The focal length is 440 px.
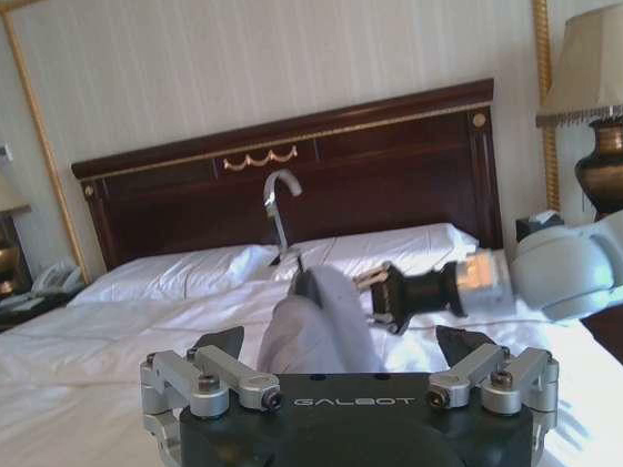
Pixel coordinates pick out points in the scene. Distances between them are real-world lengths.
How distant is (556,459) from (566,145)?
4.526 ft

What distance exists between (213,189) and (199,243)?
0.935 feet

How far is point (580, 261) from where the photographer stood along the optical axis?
1.415 ft

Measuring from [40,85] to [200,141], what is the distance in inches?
37.12

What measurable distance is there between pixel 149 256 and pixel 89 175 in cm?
49.6

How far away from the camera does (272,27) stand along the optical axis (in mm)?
1837

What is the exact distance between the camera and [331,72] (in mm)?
1820

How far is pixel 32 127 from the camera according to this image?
7.428ft

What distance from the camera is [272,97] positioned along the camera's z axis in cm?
190.8

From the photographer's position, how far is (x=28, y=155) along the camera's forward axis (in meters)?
2.316

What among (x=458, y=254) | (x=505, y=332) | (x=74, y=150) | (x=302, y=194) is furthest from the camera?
(x=74, y=150)

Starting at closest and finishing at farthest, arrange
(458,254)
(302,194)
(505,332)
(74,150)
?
(505,332)
(458,254)
(302,194)
(74,150)

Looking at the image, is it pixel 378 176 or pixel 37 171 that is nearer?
pixel 378 176

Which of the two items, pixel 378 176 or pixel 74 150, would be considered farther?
pixel 74 150

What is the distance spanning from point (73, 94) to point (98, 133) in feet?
0.725

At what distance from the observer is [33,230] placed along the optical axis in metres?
2.429

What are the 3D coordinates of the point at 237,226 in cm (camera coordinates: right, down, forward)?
(-34.6, -3.1, 204.8)

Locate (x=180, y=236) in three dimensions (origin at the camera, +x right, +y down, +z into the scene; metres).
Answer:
(-0.638, 0.016, 2.142)

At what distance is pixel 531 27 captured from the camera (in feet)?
5.219

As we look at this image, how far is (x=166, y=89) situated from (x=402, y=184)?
1.169 meters

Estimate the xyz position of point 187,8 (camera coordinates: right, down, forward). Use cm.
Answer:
(-54.3, -98.6, 191.1)

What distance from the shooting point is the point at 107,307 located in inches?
61.29

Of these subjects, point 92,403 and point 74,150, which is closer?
point 92,403
